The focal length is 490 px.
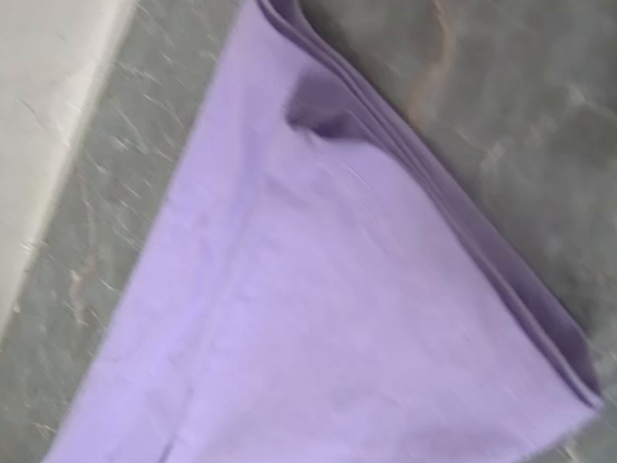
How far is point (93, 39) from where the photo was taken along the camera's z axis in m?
0.31

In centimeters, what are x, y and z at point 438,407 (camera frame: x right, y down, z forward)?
(4.3, 5.5, 15.6)

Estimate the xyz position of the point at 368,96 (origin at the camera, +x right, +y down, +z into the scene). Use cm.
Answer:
(2.2, -4.4, 17.4)

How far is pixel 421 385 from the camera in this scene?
0.528 ft

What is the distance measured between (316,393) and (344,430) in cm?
1.8

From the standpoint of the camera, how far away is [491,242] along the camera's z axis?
14.9 centimetres

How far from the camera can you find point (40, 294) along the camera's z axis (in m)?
0.38

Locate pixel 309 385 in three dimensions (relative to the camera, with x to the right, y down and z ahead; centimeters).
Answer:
(0.1, 6.2, 20.5)

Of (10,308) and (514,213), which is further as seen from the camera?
(10,308)

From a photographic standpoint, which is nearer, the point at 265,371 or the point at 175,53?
the point at 265,371

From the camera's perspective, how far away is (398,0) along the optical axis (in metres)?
0.17

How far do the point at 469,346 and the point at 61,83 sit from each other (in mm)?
288

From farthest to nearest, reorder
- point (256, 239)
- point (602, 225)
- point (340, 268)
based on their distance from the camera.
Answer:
point (256, 239) > point (340, 268) > point (602, 225)

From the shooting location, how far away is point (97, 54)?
0.31 metres

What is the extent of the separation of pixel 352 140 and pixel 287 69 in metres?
0.04

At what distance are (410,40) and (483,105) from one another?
34mm

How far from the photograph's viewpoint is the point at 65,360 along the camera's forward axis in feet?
1.20

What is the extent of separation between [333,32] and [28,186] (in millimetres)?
279

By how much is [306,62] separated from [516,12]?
68 millimetres

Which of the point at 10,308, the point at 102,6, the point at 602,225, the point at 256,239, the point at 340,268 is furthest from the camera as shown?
the point at 10,308

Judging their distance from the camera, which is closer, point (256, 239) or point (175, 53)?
point (256, 239)

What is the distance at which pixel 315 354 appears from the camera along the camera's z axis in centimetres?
20.1

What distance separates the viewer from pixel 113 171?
291mm
